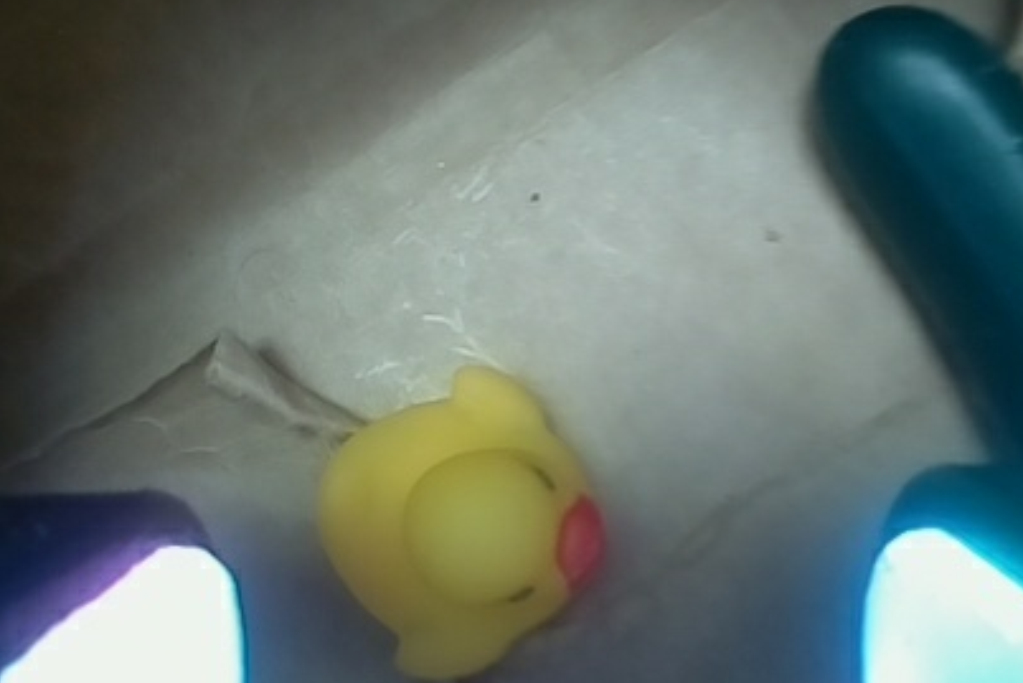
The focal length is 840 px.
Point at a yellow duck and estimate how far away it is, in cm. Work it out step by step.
Pixel: (465, 521)
Edge pixels: (393, 414), (530, 631)
Span in pixels = √((530 − 393)² + (631 − 414)²) = 257 px
Real span ≈ 3.3 cm
Depth = focal length × real span / span in pixels = 840 × 3.3 / 257 = 10.8 cm
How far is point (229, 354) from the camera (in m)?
0.120
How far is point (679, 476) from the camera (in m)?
0.115
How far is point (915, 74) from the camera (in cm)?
9.9
